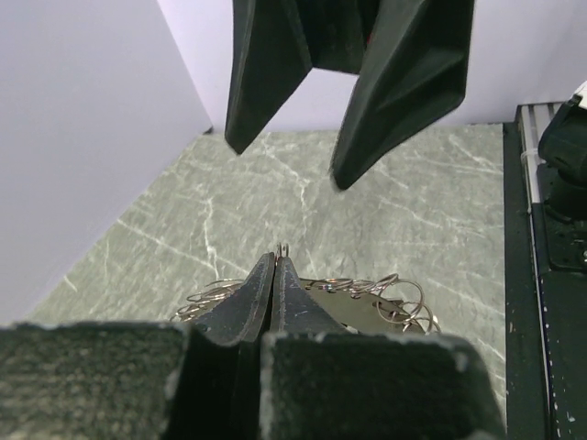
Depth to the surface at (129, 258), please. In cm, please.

roughly 64.5cm

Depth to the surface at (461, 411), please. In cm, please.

roughly 2.9cm

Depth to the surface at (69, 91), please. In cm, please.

roughly 63.6cm

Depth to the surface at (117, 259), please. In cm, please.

roughly 64.9cm

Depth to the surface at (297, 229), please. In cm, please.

roughly 58.6cm

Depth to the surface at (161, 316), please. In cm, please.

roughly 52.4cm

